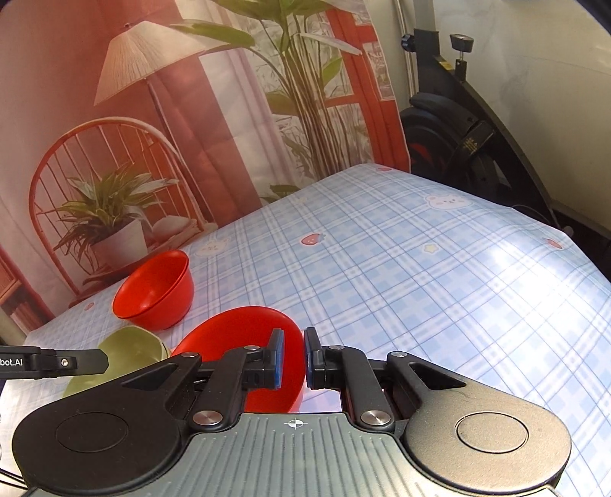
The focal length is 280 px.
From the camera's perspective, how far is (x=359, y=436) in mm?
51

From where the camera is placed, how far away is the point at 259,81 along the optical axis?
473 millimetres

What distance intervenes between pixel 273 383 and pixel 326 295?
18.6cm

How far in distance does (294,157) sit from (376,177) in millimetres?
210

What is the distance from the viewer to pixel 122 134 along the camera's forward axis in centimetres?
44.4

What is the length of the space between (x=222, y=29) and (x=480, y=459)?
62.3 cm

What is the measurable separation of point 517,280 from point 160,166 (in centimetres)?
59.5

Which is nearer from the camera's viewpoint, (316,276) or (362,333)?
(362,333)

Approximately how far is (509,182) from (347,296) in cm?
48.6

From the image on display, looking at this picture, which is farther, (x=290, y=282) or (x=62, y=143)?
(x=62, y=143)

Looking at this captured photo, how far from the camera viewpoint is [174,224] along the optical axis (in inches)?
23.02

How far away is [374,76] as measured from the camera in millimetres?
511

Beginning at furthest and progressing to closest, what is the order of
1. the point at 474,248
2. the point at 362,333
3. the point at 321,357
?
the point at 474,248 > the point at 362,333 > the point at 321,357

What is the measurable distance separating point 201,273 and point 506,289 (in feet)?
1.21

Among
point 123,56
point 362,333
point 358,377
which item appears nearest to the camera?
point 358,377

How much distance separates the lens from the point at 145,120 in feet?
1.46

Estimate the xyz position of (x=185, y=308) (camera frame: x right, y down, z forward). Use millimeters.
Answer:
(-123, 46, 314)

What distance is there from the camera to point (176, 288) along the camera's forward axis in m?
0.29

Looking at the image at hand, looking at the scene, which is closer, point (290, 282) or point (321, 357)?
point (321, 357)

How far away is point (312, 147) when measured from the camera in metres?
0.57

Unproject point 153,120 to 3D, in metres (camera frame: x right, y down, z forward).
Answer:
(-0.265, -0.283, 0.452)

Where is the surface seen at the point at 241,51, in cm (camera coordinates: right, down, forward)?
(-9.6, -41.2, 42.7)

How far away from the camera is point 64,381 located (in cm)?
29.8
